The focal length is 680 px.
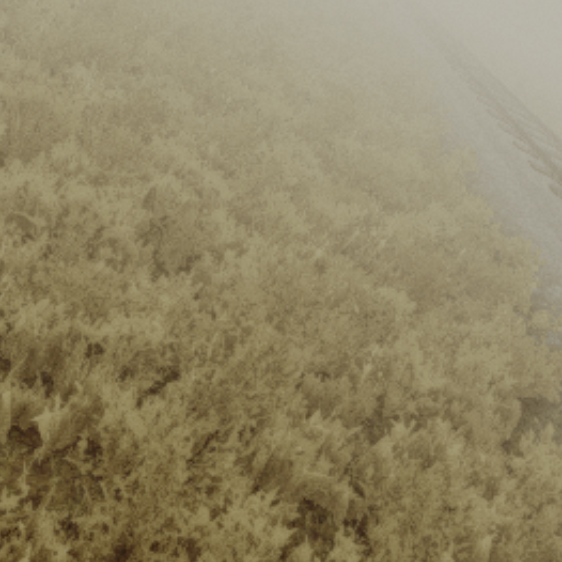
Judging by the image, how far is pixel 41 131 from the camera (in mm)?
6038

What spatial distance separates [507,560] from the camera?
4359 mm

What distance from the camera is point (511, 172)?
469 inches

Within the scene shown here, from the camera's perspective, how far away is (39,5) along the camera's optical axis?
327 inches

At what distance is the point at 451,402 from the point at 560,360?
1.30 m

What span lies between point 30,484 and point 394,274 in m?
3.91

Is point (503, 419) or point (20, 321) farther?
point (503, 419)

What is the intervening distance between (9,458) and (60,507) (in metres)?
0.37

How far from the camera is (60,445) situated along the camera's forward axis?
13.4 feet

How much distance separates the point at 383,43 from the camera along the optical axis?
698 inches

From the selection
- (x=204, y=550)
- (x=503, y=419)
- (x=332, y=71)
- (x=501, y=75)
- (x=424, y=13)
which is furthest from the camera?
(x=424, y=13)

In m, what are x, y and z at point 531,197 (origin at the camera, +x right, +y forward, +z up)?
(4.18, 10.89, 1.37)

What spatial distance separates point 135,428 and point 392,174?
21.0 feet

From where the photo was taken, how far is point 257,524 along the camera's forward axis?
346 centimetres

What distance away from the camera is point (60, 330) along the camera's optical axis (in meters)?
4.27

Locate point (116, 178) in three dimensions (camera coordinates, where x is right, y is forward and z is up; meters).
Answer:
(-1.28, 5.82, 0.88)

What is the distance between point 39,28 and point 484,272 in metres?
5.55

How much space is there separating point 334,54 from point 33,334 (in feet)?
39.0

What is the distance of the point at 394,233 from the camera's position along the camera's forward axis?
23.6 ft

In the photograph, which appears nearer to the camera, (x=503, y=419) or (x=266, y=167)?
(x=503, y=419)

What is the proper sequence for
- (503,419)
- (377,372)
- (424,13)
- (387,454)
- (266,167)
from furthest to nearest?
(424,13), (266,167), (503,419), (377,372), (387,454)

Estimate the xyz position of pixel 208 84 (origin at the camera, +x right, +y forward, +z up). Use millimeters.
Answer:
(-886, 8535, 2477)

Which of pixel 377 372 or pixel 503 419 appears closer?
pixel 377 372
